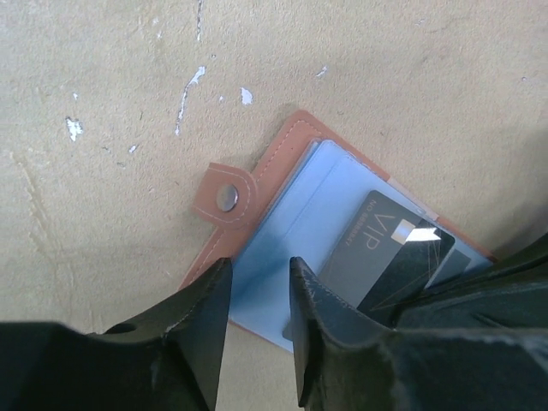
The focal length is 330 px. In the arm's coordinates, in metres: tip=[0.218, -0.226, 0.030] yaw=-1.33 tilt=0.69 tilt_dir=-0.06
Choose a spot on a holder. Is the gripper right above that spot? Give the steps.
Holder: pixel (282, 241)
Where the gripper would land: (258, 261)
Error right in the image ~ 0.011 m
Error up in the image ~ 0.010 m
Image right, in the arm's axes = (cos(yaw), sin(yaw)) = (cos(-1.33), sin(-1.33)) = (0.238, -0.971)
Image up, in the arm's axes = (-sin(yaw), cos(yaw)) = (0.971, 0.238)
Move = error right * image right + error up * image up = 0.011 * (0.238, -0.971) + 0.010 * (0.971, 0.238) = (0.012, -0.008) m
Target = tip + move = (0.218, -0.226) + (0.012, -0.008) = (0.230, -0.234) m
Distance to move = sqrt(0.012**2 + (-0.008)**2) = 0.014 m
Lined up (within 0.02 m)? 0.014 < 0.02, so yes
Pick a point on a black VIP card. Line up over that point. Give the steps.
Black VIP card: pixel (385, 248)
Where the gripper would land: (258, 261)
Error right in the image ~ 0.062 m
Error up in the image ~ 0.003 m
Image right, in the arm's axes = (cos(yaw), sin(yaw)) = (cos(-1.33), sin(-1.33)) = (0.238, -0.971)
Image up, in the arm's axes = (-sin(yaw), cos(yaw)) = (0.971, 0.238)
Move = error right * image right + error up * image up = 0.062 * (0.238, -0.971) + 0.003 * (0.971, 0.238) = (0.018, -0.059) m
Target = tip + move = (0.218, -0.226) + (0.018, -0.059) = (0.236, -0.285) m
Distance to move = sqrt(0.018**2 + (-0.059)**2) = 0.062 m
Lined up to begin with (within 0.02 m)? 0.062 >= 0.02, so no
